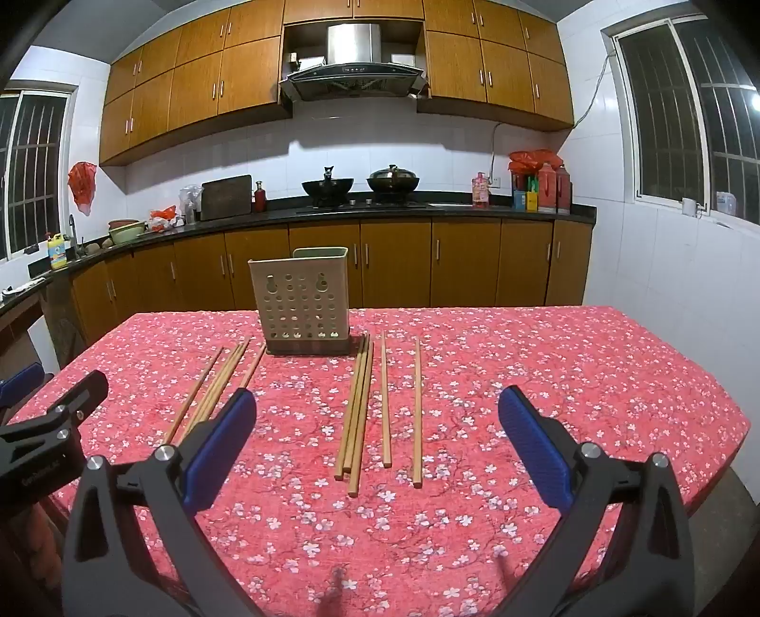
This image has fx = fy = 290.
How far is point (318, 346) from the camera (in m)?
0.412
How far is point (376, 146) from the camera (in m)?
1.815
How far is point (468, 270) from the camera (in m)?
1.599
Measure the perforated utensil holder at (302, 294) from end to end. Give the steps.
Physical size ≈ 15.7 cm
Opposite edges: (297, 249), (301, 354)
Size in pixels = √((301 − 297)² + (354 − 249)²) = 105 px
